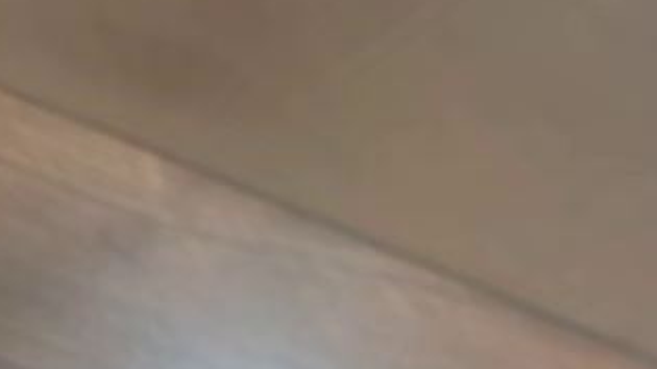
**Point (236, 146) and point (144, 30): which is further from the camera?**
Point (236, 146)

**Let me know the depth of point (205, 365).**
~42.0 centimeters

**Compute the depth of point (76, 42) in camera coordinates.**
~38.5 centimeters

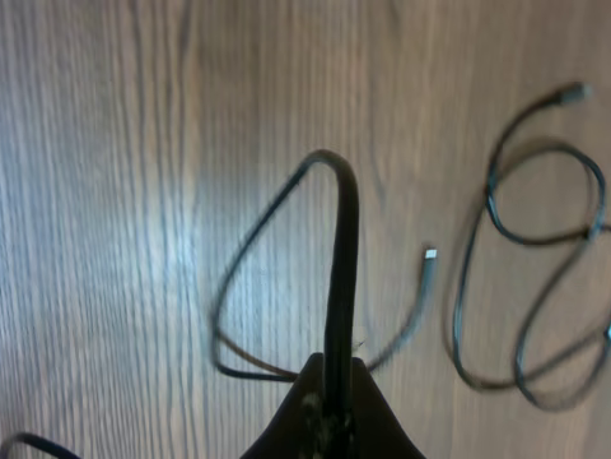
**Point (167, 18) and point (283, 274): which is further from the camera?**
Point (283, 274)

**Let me know the depth of point (470, 175).**
~29.7 centimeters

**Compute the depth of point (203, 334) in camera coordinates.**
~27.7 centimeters

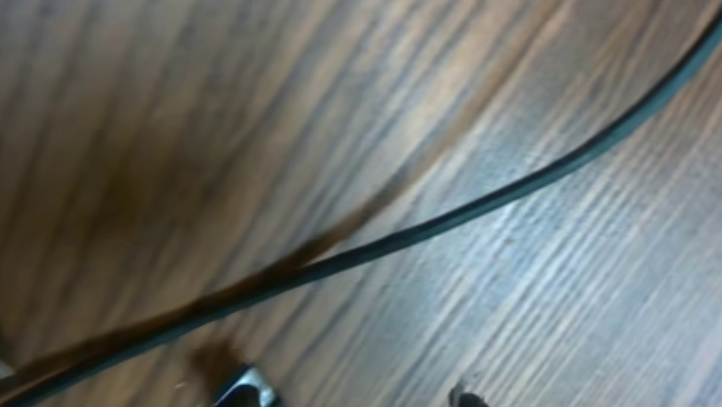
**Point (389, 353) and point (163, 259): which is further from the camera?**
Point (389, 353)

**Let me know the depth of point (568, 406).**
~17.4 centimeters

**Compute the depth of point (514, 368) in camera coordinates.**
~16.5 centimeters

